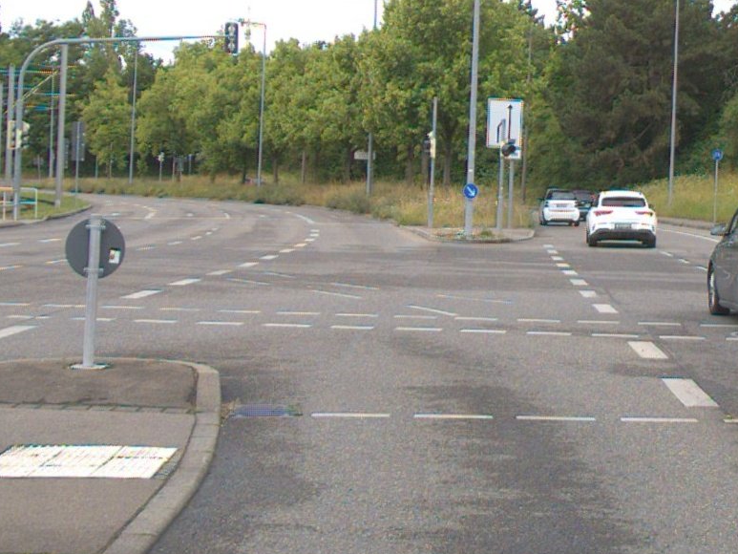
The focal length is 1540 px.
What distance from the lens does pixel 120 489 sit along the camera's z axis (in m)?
7.68

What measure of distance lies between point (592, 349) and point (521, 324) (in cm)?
268

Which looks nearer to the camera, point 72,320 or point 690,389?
point 690,389

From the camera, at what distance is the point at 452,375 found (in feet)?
40.0

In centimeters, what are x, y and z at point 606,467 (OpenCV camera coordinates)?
(130, 99, 839)

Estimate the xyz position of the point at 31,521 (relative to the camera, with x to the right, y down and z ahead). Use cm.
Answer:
(-145, 100, 701)

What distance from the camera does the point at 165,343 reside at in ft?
47.6

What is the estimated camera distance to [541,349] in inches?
566

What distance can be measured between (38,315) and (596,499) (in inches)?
432

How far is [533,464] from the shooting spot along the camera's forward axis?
8507 millimetres

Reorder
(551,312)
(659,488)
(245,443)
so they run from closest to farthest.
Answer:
(659,488)
(245,443)
(551,312)

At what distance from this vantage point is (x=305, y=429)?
971cm

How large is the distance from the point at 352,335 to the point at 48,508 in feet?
27.7

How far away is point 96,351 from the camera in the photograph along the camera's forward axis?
1384 centimetres

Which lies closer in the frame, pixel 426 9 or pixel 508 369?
pixel 508 369

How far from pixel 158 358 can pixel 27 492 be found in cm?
563

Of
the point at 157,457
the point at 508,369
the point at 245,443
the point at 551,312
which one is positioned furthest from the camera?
the point at 551,312

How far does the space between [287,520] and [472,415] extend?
10.4 feet

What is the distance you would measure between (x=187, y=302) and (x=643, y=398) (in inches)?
379

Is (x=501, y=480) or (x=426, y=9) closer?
(x=501, y=480)

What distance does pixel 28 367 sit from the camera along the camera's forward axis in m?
11.5

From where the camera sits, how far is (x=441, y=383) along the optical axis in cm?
1170

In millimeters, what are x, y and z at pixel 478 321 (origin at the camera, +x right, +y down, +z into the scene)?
(1236, 482, 17409)
